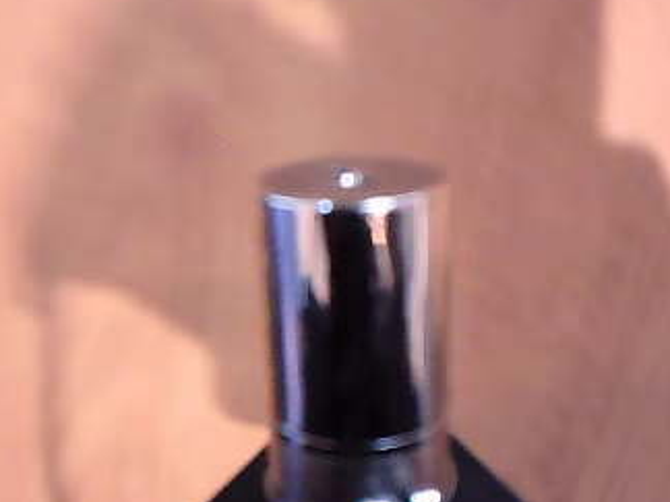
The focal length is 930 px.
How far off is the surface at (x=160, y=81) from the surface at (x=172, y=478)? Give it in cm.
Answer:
Around 8.9cm
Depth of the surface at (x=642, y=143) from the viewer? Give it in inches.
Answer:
Around 6.6in
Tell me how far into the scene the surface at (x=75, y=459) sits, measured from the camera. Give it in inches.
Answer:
Around 8.8in
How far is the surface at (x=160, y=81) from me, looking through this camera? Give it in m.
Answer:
Around 0.200m
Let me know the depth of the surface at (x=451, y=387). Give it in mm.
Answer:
Around 187mm
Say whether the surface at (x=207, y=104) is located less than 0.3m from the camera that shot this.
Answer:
Yes
